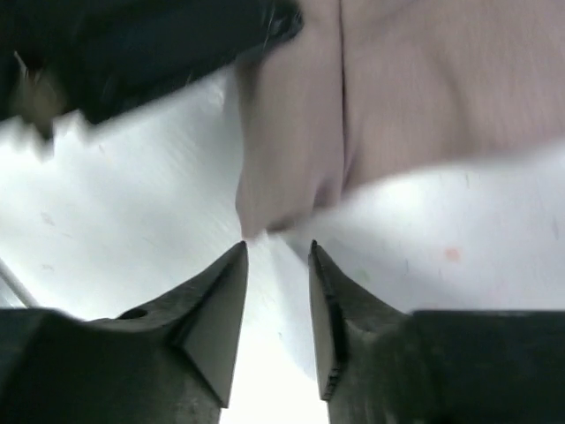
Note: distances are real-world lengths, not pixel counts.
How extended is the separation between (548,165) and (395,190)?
0.05m

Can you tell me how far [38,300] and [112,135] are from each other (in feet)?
0.57

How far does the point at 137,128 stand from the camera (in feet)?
0.64

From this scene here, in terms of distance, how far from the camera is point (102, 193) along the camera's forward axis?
0.22m

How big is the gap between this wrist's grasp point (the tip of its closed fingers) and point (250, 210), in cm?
2.2

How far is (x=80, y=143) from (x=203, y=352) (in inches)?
7.43

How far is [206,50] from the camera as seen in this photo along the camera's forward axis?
4.03 inches

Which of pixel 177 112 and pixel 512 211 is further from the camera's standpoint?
pixel 177 112

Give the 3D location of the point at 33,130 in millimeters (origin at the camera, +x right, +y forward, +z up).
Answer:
(-51, 69, 16)

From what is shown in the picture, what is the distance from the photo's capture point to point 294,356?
185mm

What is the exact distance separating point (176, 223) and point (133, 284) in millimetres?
62

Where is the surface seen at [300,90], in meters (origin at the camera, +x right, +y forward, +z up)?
(0.004, 0.128, 0.044)

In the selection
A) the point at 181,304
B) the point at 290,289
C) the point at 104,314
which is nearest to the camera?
the point at 181,304

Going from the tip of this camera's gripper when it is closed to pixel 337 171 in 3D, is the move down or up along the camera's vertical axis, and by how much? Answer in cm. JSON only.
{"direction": "up", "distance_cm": 3.4}

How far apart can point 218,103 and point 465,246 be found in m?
0.13

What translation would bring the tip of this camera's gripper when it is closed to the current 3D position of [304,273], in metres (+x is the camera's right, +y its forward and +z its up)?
(0.012, 0.022, -0.013)

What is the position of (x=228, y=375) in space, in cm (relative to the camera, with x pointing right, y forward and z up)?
(-2.1, 11.5, -5.5)

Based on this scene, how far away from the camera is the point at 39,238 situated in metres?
0.26

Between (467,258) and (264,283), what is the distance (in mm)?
97

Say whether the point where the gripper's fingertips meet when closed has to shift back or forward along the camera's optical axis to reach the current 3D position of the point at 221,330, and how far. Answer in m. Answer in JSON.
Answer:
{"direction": "back", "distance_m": 0.045}

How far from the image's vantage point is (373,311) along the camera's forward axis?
79mm

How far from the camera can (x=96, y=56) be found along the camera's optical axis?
7.9cm

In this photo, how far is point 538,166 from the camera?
0.12m

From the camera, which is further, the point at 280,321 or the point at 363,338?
the point at 280,321

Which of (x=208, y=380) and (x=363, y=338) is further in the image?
(x=208, y=380)

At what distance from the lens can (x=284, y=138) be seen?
0.13 meters

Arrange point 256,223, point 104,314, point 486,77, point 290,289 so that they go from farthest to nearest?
point 104,314
point 290,289
point 256,223
point 486,77
